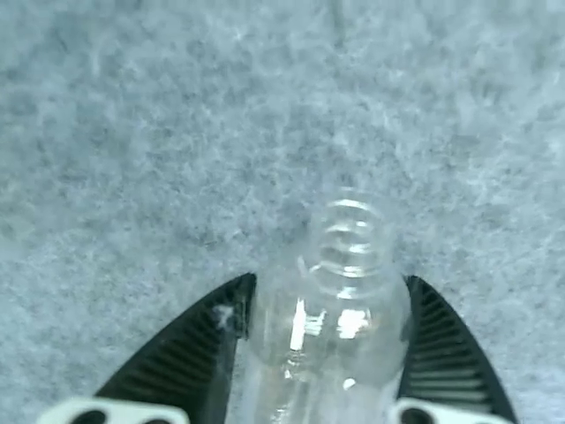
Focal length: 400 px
camera depth of the spot at (506,50) (cm): 9
real distance the spot at (27,34) to the spot at (456,205) (cm): 11
dist the spot at (267,263) to the spot at (309,194) (cm): 3
the spot at (309,194) camera range (cm): 11
camera depth of the spot at (327,176) (cm): 11
the spot at (27,34) z-depth (cm): 9
estimated depth of the spot at (456,205) (cm): 11
Euclidean distance the spot at (171,65) to the spot at (327,176) (cm): 5
